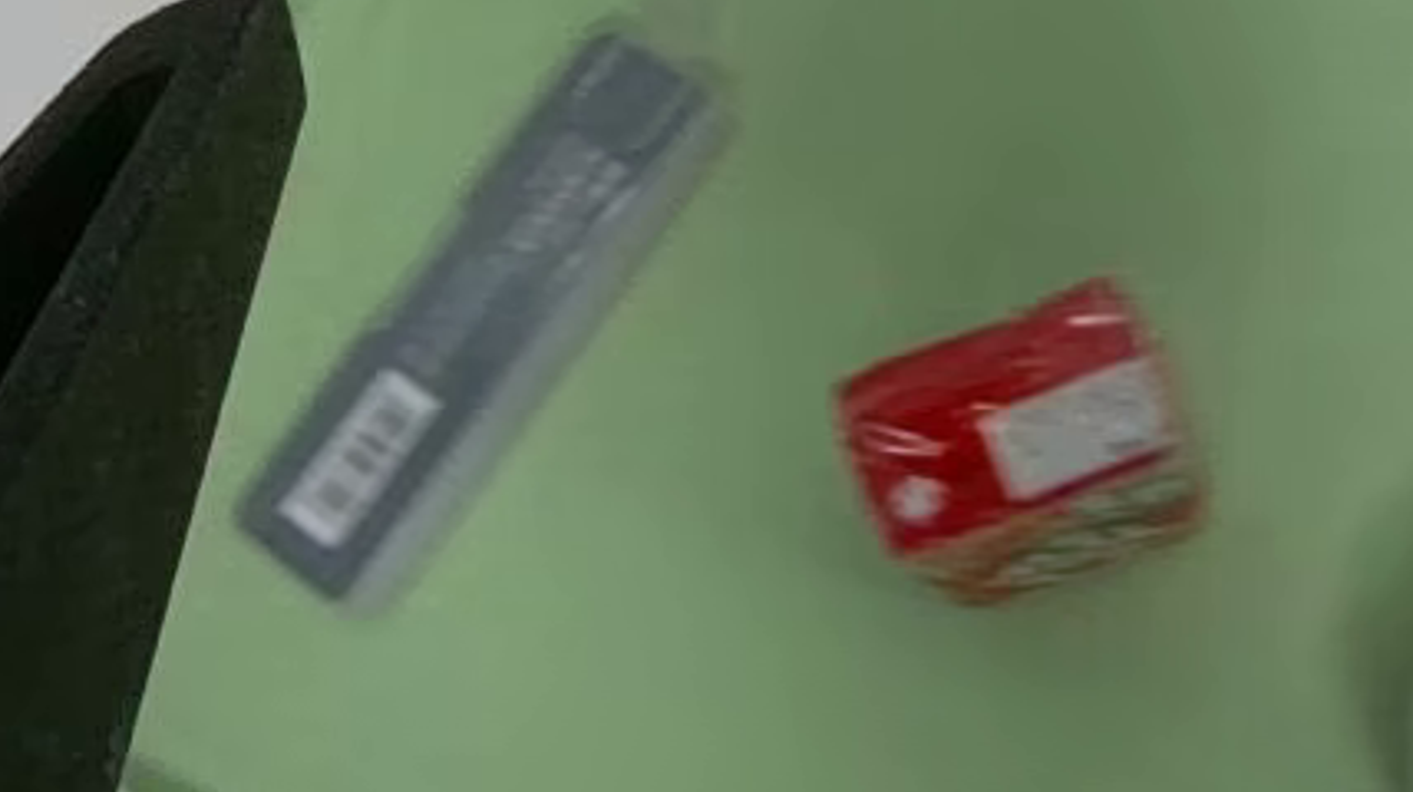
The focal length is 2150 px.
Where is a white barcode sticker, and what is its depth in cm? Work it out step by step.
Position in the image: (1087, 427)
Edges: (995, 462), (1162, 400)
Size in pixels = √((1162 - 995)² + (462 - 400)²) = 178 px
True size ≈ 2.6 cm
Distance from the camera = focal length · true size / size in pixels = 2150 · 2.6 / 178 = 31.4 cm
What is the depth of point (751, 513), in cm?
41.3
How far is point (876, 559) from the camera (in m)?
0.405
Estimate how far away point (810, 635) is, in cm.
40.3
